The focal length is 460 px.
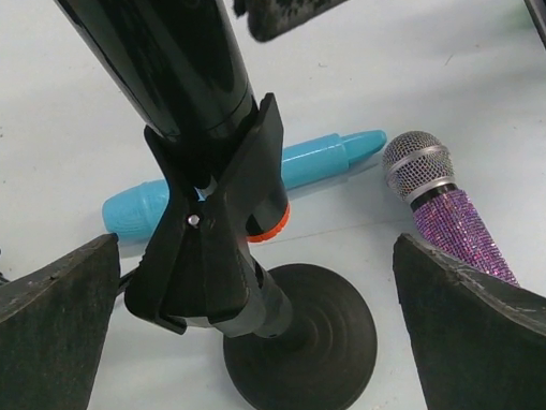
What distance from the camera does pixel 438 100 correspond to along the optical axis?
397 mm

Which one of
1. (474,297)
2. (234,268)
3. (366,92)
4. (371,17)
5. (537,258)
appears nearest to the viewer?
(474,297)

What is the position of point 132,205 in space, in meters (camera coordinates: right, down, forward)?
(-0.111, 0.000, 0.363)

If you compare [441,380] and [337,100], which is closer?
[441,380]

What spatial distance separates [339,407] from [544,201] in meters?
0.212

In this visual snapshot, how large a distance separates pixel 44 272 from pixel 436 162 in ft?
0.931

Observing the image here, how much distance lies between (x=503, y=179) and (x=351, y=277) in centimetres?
14.1

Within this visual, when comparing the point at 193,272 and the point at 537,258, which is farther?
the point at 537,258

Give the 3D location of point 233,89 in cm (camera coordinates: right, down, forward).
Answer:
(-1.1, -3.3, 13.0)

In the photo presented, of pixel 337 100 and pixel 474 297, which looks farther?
pixel 337 100

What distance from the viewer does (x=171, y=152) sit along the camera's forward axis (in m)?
0.145

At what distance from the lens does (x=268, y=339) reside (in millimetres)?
332

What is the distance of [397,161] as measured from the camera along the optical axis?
0.340 meters

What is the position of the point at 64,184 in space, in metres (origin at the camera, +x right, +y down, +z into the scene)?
(-0.200, -0.020, 0.437)

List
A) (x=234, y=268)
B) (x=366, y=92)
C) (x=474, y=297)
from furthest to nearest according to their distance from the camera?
1. (x=366, y=92)
2. (x=234, y=268)
3. (x=474, y=297)

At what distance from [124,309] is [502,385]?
33.6 cm

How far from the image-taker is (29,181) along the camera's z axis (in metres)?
0.446

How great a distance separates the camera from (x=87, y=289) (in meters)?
0.119

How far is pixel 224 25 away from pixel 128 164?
337 mm

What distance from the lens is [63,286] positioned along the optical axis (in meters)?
0.106

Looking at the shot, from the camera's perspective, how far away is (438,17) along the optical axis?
43.1cm

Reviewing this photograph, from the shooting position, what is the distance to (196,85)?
0.120 m

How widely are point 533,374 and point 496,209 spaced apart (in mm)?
305
